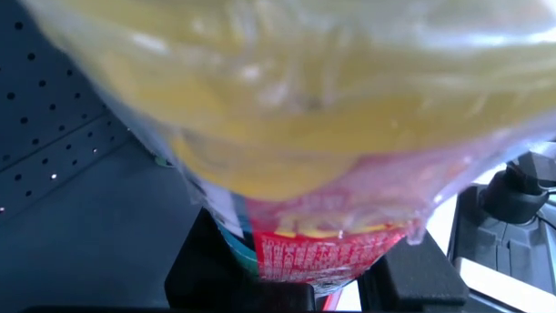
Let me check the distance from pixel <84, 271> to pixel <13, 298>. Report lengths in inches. Estimated: 1.9 inches.
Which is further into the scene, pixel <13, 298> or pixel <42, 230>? It's pixel <42, 230>.
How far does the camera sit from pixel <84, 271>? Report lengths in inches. Close to 10.0 inches.
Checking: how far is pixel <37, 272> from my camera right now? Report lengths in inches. Around 9.6 inches.
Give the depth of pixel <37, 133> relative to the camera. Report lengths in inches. About 10.5 inches.
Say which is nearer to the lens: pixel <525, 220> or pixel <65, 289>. Pixel <65, 289> is nearer.
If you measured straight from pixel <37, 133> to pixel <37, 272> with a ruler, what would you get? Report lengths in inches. I get 4.8 inches.
